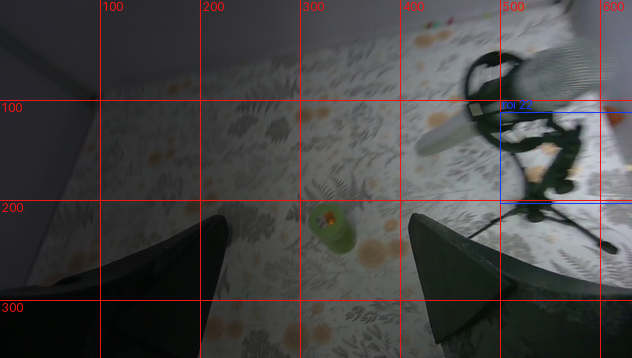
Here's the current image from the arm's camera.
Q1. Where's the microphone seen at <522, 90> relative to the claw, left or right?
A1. I'd say right.

